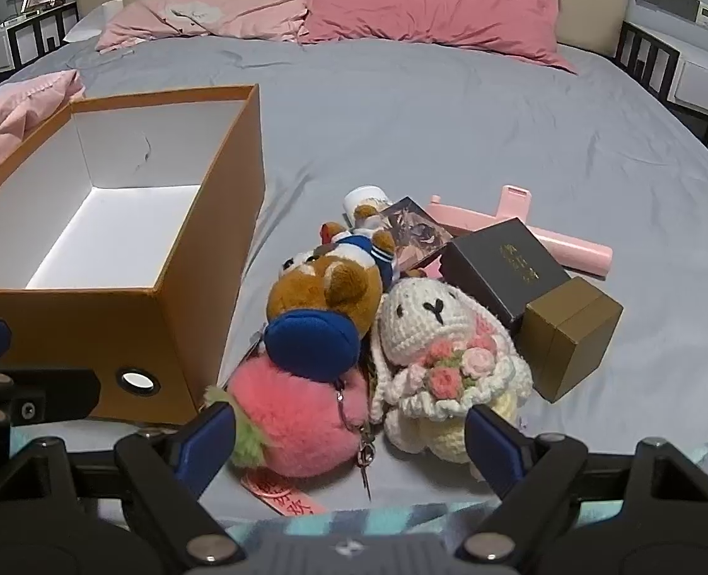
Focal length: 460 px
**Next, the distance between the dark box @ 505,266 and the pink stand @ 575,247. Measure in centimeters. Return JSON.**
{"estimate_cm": 11.1}

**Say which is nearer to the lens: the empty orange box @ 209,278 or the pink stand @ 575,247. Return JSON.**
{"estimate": "empty orange box"}

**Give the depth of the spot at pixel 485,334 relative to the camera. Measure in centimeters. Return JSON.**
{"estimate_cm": 27.1}

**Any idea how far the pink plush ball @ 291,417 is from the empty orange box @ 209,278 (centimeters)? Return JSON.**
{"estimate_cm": 11.1}

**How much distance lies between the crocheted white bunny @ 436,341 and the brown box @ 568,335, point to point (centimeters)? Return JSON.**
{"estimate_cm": 8.6}

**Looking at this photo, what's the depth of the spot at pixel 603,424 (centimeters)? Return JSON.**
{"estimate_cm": 29.3}

